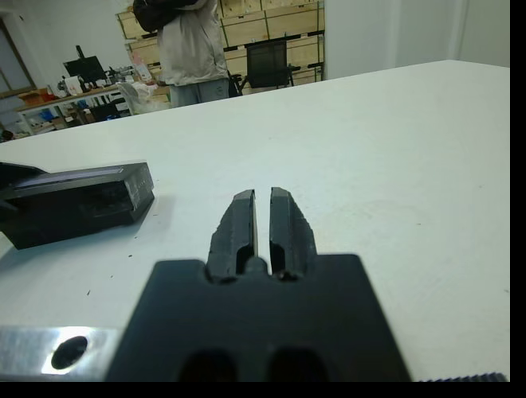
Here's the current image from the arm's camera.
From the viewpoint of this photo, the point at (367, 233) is 149 mm away.
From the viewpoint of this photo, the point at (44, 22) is 2805 mm away.
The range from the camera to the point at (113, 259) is 161 mm.
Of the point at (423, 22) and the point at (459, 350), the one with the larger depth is the point at (423, 22).
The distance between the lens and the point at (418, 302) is 106 mm.
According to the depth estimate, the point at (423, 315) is 101 mm from the camera.
